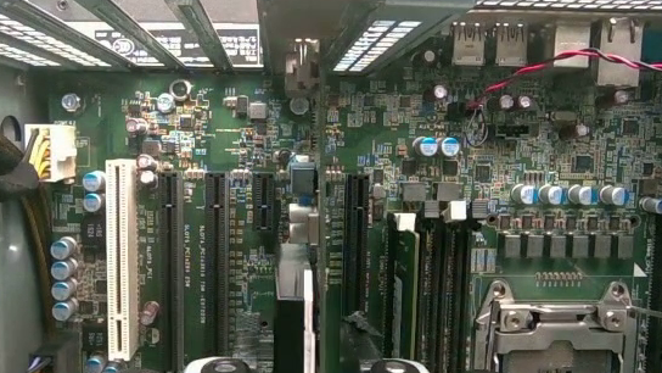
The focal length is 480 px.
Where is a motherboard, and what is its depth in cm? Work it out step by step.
Position in the image: (469, 235)
Endpoints: (54, 275), (656, 226)
Size in pixels = √((656 − 54)² + (275 − 226)²) = 604 px
True size ≈ 27.2 cm
Depth = focal length × true size / size in pixels = 480 × 27.2 / 604 = 21.6 cm
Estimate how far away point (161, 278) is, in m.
0.21
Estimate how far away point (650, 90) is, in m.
0.21
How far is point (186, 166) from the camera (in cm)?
21.3
